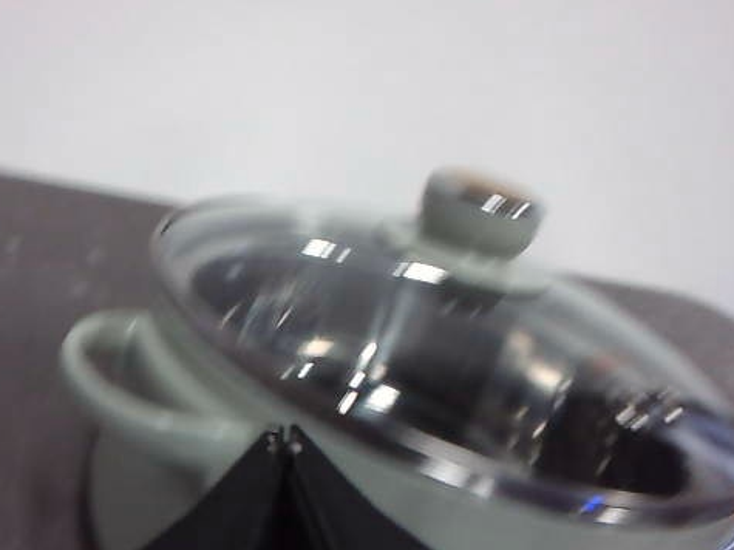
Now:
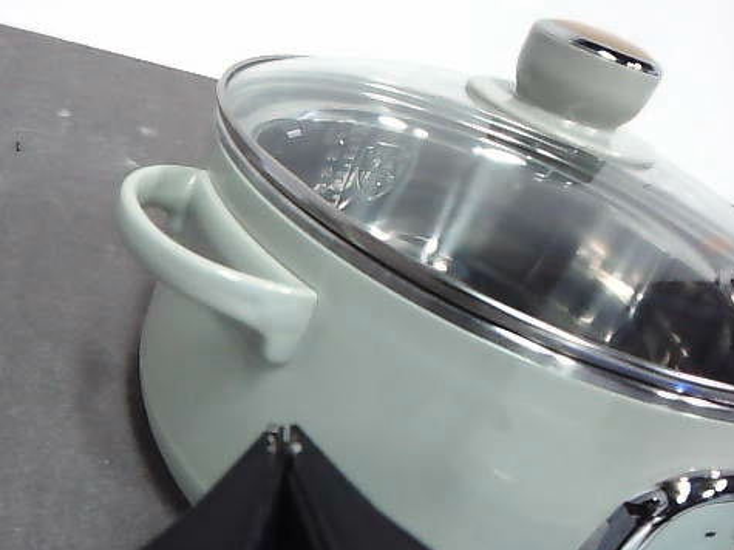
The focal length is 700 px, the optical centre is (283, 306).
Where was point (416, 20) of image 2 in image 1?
[345, 143]
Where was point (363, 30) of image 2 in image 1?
[297, 152]
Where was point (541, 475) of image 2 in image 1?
out of view
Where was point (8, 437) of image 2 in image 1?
out of view
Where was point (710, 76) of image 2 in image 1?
[616, 180]
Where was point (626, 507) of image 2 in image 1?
out of view
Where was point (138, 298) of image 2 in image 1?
[87, 428]
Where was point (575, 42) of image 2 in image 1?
[465, 192]
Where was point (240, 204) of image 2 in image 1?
[177, 350]
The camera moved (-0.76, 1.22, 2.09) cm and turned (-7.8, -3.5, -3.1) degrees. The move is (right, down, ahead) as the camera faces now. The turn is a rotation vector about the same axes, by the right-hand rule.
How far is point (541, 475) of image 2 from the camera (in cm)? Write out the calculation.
Match in image 1: out of view, so can't triangulate
Estimated depth ≈ 18.8 cm
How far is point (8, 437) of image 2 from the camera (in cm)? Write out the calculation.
Match in image 1: out of view, so can't triangulate
Estimated depth ≈ 27.4 cm
